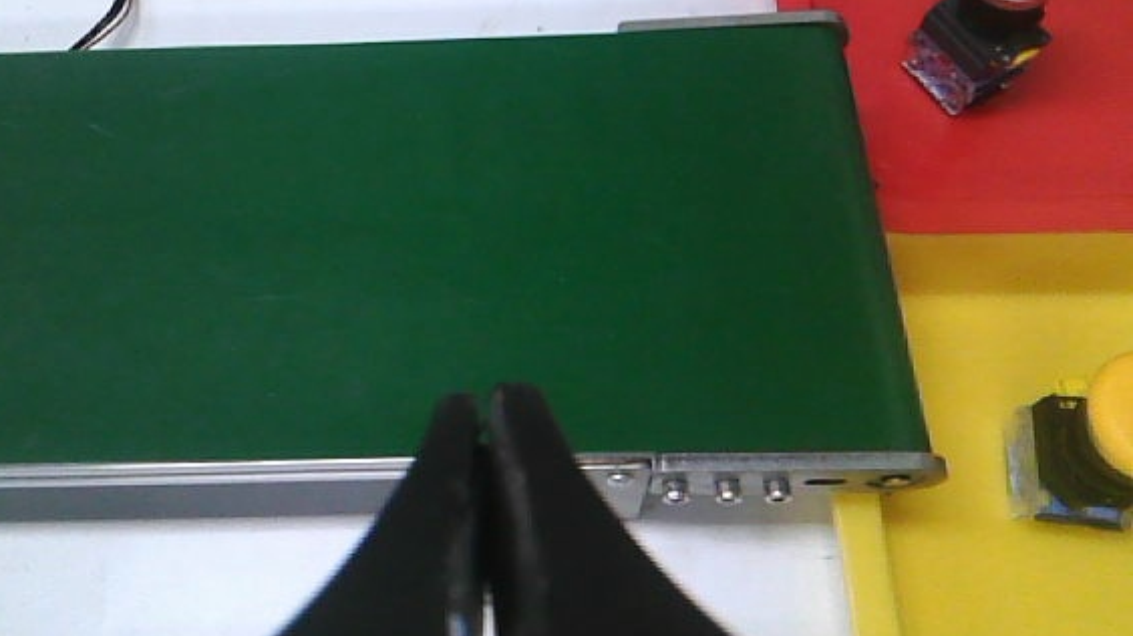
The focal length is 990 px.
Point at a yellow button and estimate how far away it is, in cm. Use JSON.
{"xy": [1113, 387], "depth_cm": 27.3}
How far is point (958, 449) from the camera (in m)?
0.34
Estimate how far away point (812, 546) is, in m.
0.33
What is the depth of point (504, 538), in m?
0.09
